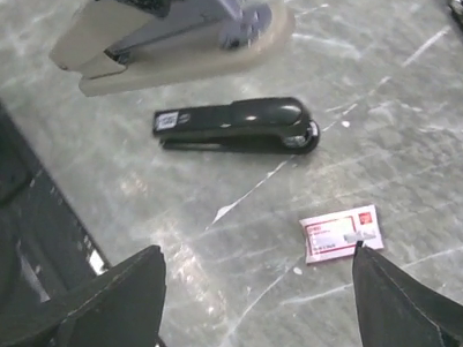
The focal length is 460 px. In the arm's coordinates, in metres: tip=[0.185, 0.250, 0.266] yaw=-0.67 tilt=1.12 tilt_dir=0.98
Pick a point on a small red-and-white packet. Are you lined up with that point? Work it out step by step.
Small red-and-white packet: pixel (333, 233)
Spot straight below the gripper: (319, 289)
Error right in the image: about 0.014 m
Error up in the image: about 0.047 m
Image right, in the arm's axes = (cos(yaw), sin(yaw)) = (cos(-0.67), sin(-0.67)) = (0.784, -0.621)
Image up, in the arm's axes = (-sin(yaw), cos(yaw)) = (0.621, 0.784)
Move = error right * image right + error up * image up = 0.014 * (0.784, -0.621) + 0.047 * (0.621, 0.784) = (0.040, 0.028) m
New position = tip + move = (0.185, 0.250) + (0.040, 0.028) = (0.225, 0.278) m
Length of the move = sqrt(0.040^2 + 0.028^2) = 0.049 m
Lined up (within 0.02 m)? 0.049 >= 0.02, so no
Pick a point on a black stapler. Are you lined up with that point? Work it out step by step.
Black stapler: pixel (263, 126)
Spot straight below the gripper: (319, 289)
Error right in the image: about -0.038 m
Error up in the image: about 0.129 m
Image right, in the arm's axes = (cos(yaw), sin(yaw)) = (cos(-0.67), sin(-0.67)) = (0.784, -0.621)
Image up, in the arm's axes = (-sin(yaw), cos(yaw)) = (0.621, 0.784)
Move = error right * image right + error up * image up = -0.038 * (0.784, -0.621) + 0.129 * (0.621, 0.784) = (0.050, 0.125) m
New position = tip + move = (0.185, 0.250) + (0.050, 0.125) = (0.235, 0.375) m
Length of the move = sqrt(0.050^2 + 0.125^2) = 0.135 m
Lined up (within 0.02 m)? 0.135 >= 0.02, so no
